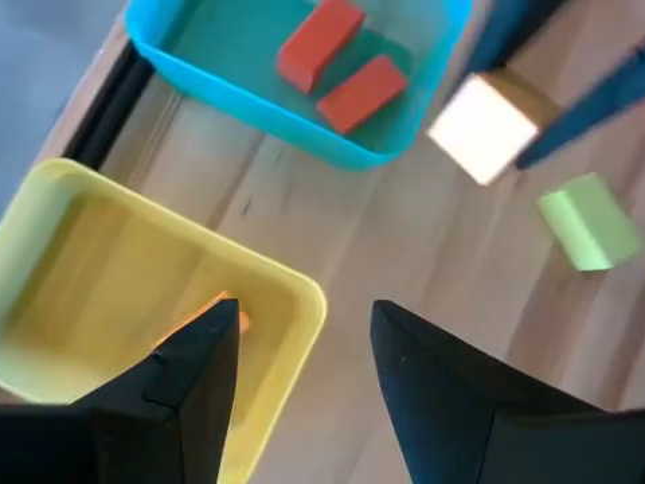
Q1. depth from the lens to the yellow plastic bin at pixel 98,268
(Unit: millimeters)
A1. 303 mm

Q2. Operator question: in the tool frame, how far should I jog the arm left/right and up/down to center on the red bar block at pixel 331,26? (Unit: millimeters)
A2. Right 28 mm and up 95 mm

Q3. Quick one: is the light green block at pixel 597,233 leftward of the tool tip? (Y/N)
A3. N

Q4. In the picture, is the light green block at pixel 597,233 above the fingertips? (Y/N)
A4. Y

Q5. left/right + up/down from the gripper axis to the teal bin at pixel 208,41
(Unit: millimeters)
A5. Left 59 mm and up 89 mm

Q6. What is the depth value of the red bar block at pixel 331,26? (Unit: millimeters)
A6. 293 mm

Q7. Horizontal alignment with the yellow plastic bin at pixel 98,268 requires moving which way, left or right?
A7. Left

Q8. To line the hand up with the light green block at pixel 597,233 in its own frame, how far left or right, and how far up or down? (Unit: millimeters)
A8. Right 205 mm and down 34 mm

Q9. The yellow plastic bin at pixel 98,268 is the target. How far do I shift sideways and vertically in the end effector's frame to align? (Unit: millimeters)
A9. Left 132 mm and down 63 mm

